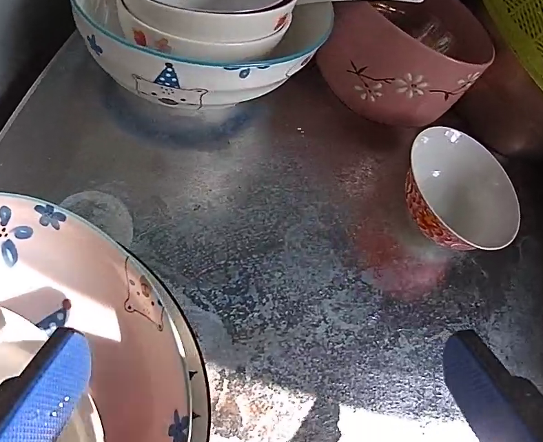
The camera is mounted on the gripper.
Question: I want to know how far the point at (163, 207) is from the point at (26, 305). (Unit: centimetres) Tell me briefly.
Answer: Roughly 11.1 centimeters.

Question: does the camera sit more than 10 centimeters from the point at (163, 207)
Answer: Yes

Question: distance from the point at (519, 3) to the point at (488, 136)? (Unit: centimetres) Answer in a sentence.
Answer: They're about 15.2 centimeters apart.

